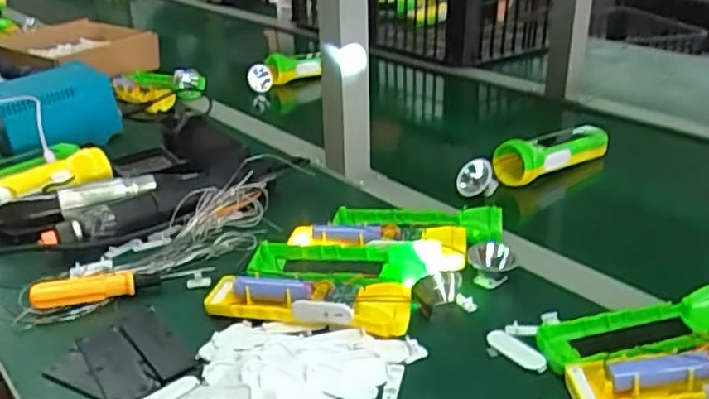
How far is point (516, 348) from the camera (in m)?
0.486
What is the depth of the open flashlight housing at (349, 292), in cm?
54.5
